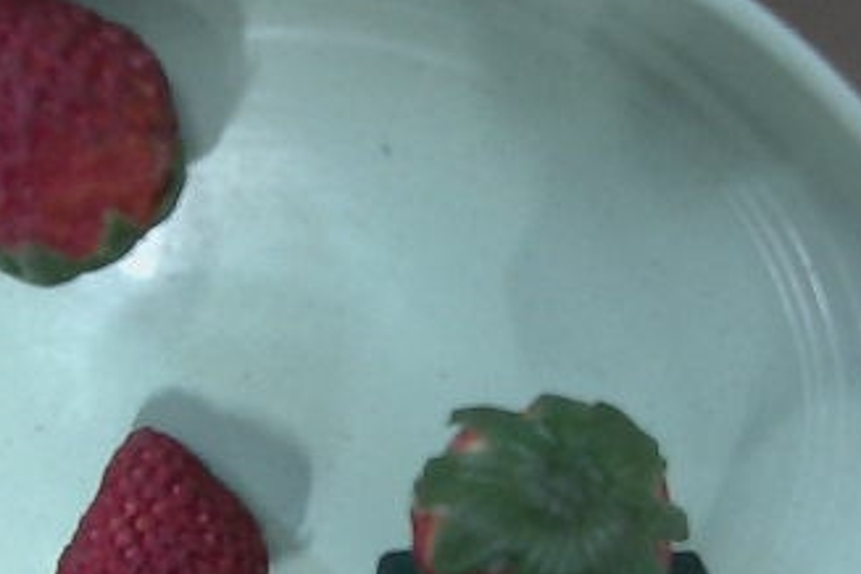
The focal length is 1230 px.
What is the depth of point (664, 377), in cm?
17.4
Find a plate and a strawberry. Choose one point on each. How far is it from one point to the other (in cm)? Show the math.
Plate: pixel (699, 222), depth ~ 15.7 cm
Strawberry: pixel (546, 562), depth ~ 12.9 cm
Offset across the image ~ 4.4 cm
Depth offset = 15.7 - 12.9 = 2.8 cm
Distance = sqrt(offset across the image**2 + depth offset**2) = sqrt(4.4**2 + 2.8**2) = 5.2 cm
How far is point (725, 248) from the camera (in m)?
0.158
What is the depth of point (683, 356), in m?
0.172
